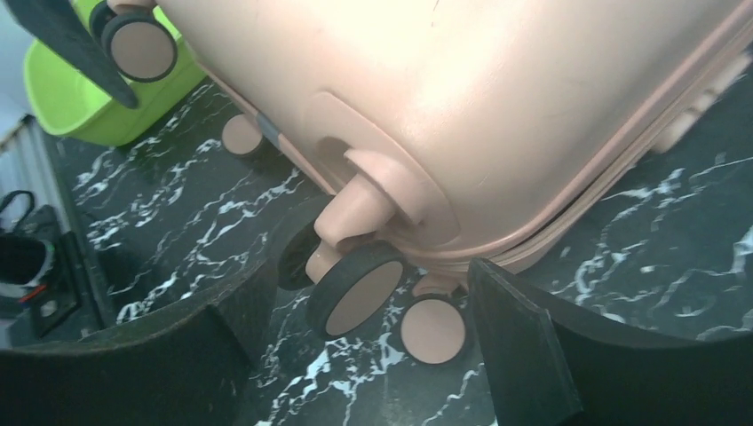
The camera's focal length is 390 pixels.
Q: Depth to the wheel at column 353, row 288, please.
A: Roughly 6.4 in from the viewpoint.
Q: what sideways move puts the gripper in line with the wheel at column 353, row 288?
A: Estimate: 0.3 in left.
